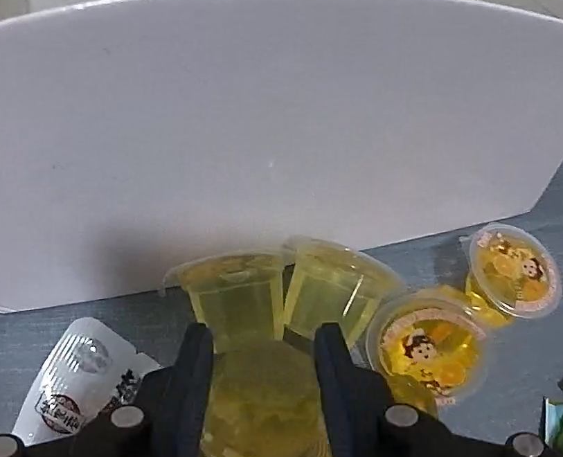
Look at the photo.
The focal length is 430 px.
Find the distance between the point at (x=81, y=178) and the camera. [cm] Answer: 11.2 centimetres
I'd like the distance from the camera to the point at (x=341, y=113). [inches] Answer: 4.8 inches
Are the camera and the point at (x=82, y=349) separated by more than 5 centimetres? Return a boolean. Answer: true
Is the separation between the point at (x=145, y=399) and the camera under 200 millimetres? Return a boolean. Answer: true
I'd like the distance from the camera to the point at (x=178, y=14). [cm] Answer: 8.5 centimetres
